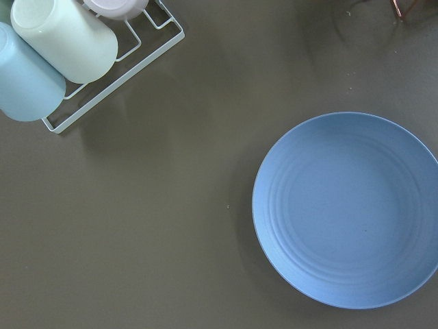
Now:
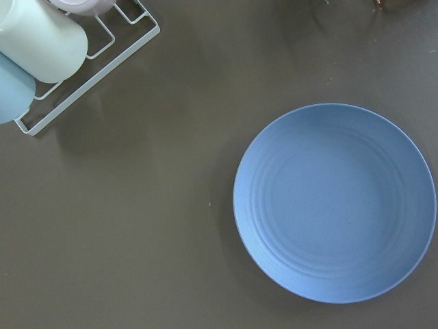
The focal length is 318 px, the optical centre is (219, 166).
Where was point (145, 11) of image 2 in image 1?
[171, 17]
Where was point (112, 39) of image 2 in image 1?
[138, 43]
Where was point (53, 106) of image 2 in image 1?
[79, 106]
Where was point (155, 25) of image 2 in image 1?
[180, 30]
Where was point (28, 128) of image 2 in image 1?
[54, 126]
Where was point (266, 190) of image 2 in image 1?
[284, 195]
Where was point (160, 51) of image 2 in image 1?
[184, 56]
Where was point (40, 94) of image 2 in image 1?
[67, 93]
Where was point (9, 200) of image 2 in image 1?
[33, 195]
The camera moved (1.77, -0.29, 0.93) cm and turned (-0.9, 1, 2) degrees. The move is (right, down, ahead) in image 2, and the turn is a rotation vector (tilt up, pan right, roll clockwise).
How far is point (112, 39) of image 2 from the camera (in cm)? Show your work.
Same point in image 1: (138, 43)
Lens distortion: small
With the camera's turn undone = (138, 43) rotated by (0.9, -1, -2) degrees = (127, 40)
Shift in x = 127 - 112 = 15 px
Pixels from centre = 127 - 219 = -92 px
Depth = (focal length · move right - pixels from centre · move ahead) / shift = (318 · 1.77 - (-92) · 0.93) / 15 = (562.86 - (-85.56)) / 15 = 648.42 / 15 = 43.2 cm
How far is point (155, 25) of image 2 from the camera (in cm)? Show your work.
Same point in image 1: (180, 30)
Lens distortion: small
With the camera's turn undone = (180, 30) rotated by (0.9, -1, -2) degrees = (169, 25)
Shift in x = 169 - 155 = 14 px
Pixels from centre = 169 - 219 = -50 px
Depth = (focal length · move right - pixels from centre · move ahead) / shift = (318 · 1.77 - (-50) · 0.93) / 14 = (562.86 - (-46.5)) / 14 = 609.36 / 14 = 43.5 cm
